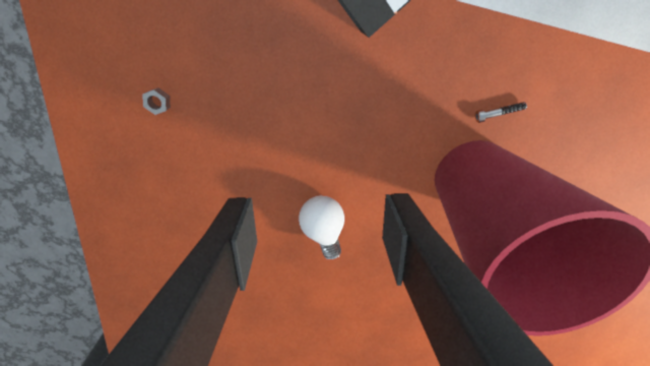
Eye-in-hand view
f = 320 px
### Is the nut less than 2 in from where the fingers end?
no

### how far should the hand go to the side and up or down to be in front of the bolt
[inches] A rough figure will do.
right: 4 in; up: 1 in

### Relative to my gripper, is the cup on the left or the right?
right

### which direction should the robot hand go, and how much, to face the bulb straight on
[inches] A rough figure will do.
right: 0 in; down: 2 in

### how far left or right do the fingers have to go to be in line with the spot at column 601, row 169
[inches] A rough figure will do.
right: 8 in

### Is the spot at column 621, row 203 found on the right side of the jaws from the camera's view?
yes

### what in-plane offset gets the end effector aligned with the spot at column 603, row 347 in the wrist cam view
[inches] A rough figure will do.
right: 11 in; down: 9 in

